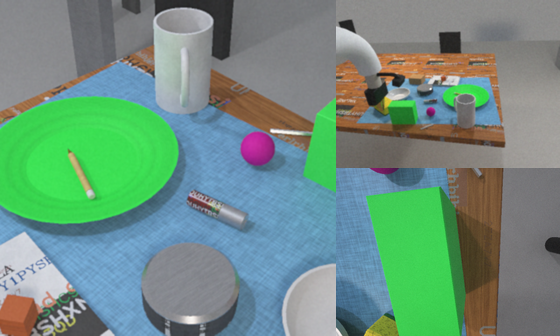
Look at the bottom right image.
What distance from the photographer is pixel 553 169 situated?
0.931m

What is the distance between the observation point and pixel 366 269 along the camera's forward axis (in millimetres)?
216

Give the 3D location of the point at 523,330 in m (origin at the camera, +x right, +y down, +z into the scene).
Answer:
(0.522, 0.536, 1.045)

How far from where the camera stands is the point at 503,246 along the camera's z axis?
3.317 feet

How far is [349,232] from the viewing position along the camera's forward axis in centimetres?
21.3

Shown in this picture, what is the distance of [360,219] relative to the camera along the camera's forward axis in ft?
0.688

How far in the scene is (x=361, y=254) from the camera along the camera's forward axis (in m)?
0.214

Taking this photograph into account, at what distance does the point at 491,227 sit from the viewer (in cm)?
19.0

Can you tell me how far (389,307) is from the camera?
218mm

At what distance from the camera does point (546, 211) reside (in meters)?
0.955
